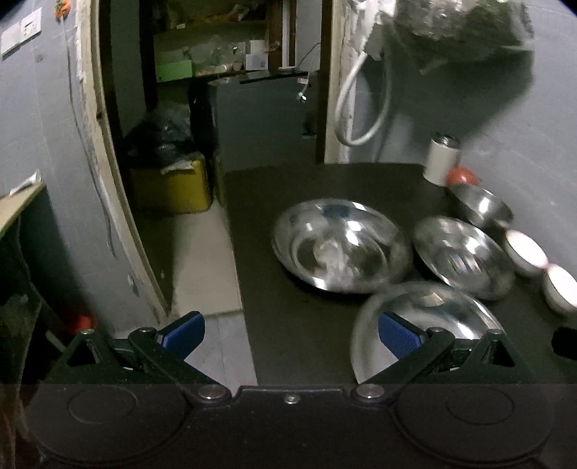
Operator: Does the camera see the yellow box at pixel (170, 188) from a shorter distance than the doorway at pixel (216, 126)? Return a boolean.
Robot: False
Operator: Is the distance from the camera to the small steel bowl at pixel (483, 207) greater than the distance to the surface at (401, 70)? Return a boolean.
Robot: False
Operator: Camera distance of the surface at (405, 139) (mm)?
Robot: About 671 millimeters.
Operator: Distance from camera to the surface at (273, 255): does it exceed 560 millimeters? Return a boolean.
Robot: False
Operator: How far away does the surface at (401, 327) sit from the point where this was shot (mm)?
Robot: About 115 millimeters.
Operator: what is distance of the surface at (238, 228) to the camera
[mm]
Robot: About 365 millimeters.
